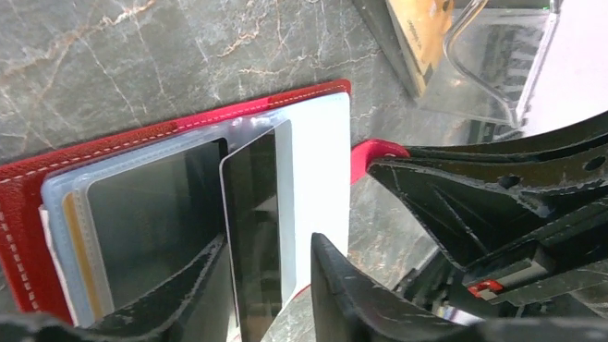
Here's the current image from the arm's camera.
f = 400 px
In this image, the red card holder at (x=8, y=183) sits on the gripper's left.
